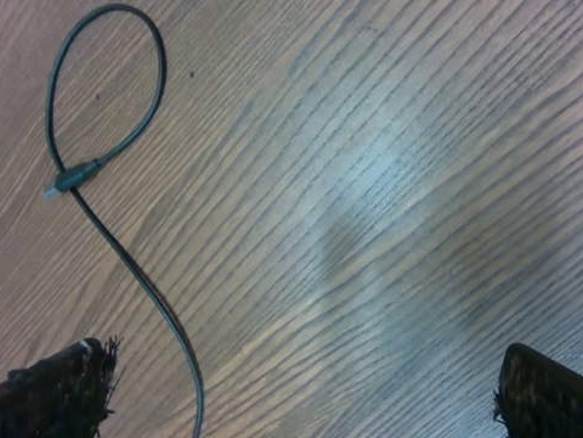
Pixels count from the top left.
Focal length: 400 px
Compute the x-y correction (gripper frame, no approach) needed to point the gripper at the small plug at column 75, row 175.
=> left: 18.3 cm, then down: 2.5 cm
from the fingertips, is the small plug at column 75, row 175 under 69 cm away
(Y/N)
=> Y
